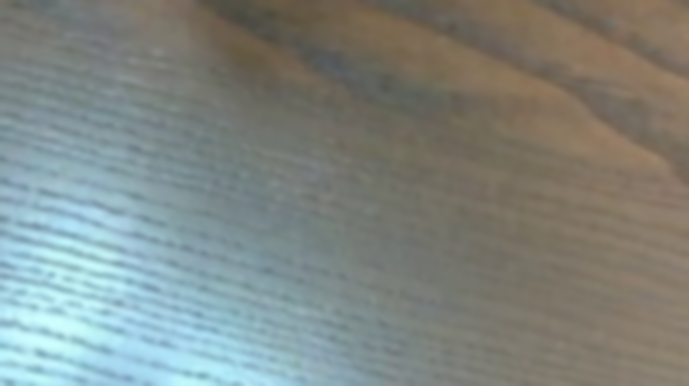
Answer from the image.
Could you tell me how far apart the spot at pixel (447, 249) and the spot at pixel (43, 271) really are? About 9.6 cm
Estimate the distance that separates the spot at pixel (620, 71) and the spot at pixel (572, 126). About 1.7 cm
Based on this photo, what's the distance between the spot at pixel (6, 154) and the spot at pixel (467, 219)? About 10.9 cm
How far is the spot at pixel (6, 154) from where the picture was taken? About 18.0 cm
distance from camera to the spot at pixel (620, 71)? About 19.4 cm
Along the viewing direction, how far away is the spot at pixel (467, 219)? About 19.9 cm
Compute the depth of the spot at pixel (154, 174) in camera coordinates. About 18.6 cm
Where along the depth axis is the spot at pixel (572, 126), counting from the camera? About 19.6 cm
